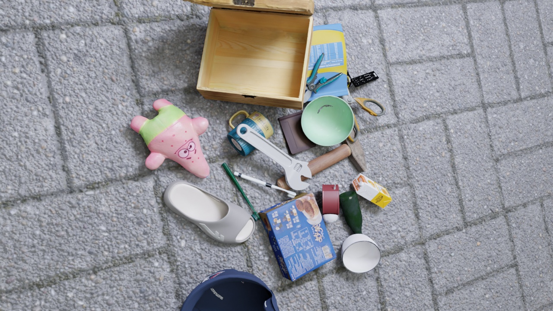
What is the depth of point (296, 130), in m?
1.174
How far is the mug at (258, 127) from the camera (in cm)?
109.7
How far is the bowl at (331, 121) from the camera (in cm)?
115.9
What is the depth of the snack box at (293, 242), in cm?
113.1
